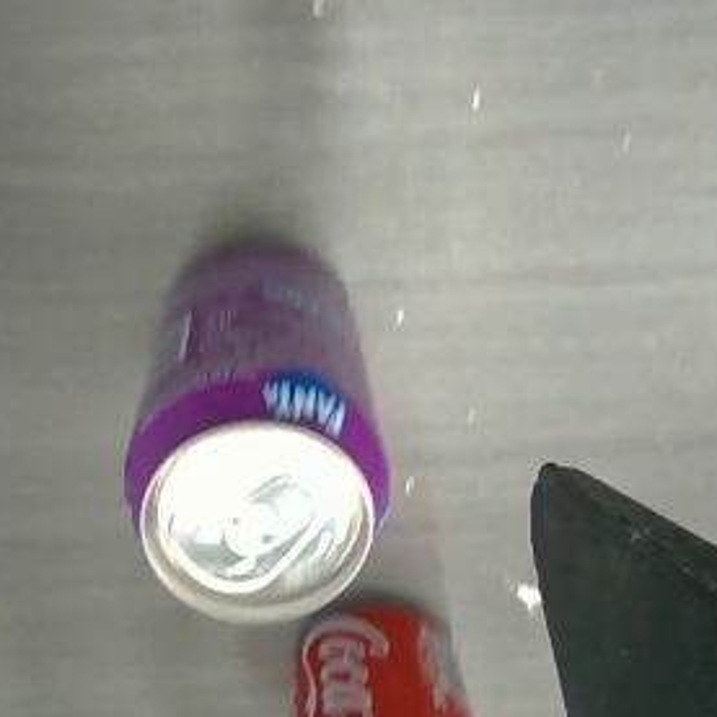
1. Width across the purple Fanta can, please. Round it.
around 0.06 m
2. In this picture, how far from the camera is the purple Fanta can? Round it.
around 0.23 m
